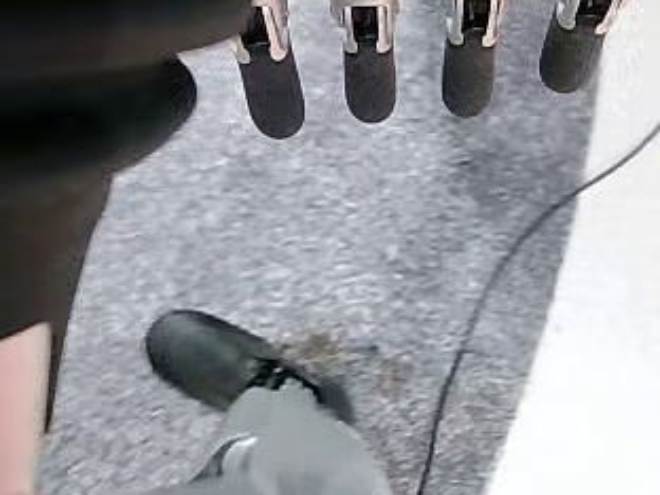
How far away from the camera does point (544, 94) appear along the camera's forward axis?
71.3 centimetres

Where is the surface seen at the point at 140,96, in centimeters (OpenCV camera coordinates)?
(-1.7, -1.4, 6.3)

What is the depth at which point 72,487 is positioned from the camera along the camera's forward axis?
0.603 m

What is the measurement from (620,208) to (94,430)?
1.857 ft

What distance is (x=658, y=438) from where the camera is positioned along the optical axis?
0.665 metres

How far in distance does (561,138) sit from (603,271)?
0.152 metres

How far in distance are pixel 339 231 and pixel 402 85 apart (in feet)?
0.559

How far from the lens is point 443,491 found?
0.628 meters

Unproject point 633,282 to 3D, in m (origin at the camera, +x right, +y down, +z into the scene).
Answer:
(0.330, 0.038, 0.692)

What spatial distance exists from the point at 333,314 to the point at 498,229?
193 mm

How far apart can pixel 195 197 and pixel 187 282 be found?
80 millimetres

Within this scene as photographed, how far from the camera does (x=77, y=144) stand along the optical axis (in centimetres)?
6.0

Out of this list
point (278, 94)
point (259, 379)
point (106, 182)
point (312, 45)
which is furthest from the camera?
point (312, 45)

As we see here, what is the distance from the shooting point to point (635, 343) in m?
0.680

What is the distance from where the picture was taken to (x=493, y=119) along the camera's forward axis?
2.298 ft

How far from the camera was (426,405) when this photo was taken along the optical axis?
2.095ft

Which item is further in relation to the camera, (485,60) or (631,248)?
(631,248)

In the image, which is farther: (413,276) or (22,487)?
(413,276)

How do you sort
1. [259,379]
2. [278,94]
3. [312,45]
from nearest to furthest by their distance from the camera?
1. [278,94]
2. [259,379]
3. [312,45]

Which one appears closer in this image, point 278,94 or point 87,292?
point 278,94

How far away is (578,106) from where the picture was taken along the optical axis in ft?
2.351

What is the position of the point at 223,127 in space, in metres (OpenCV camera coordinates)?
(-0.100, -0.115, 0.666)

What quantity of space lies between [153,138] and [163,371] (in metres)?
0.572
